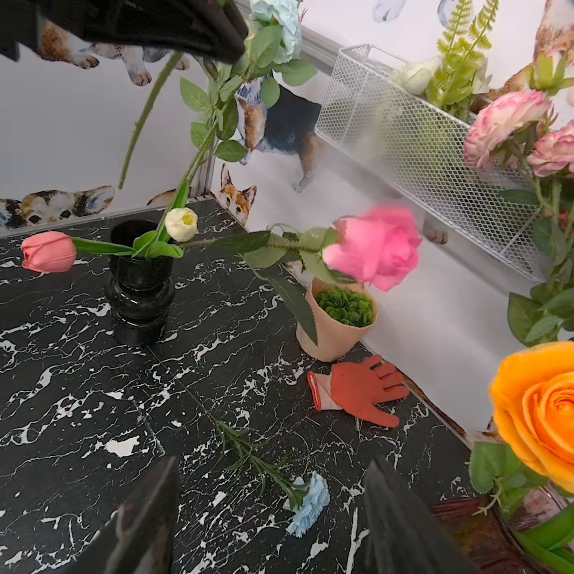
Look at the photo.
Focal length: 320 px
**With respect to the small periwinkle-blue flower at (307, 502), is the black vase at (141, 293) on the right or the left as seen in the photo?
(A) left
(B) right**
A

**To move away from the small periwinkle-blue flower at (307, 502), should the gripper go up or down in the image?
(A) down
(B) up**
B

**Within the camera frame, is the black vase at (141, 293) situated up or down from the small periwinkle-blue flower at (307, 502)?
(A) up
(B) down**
A

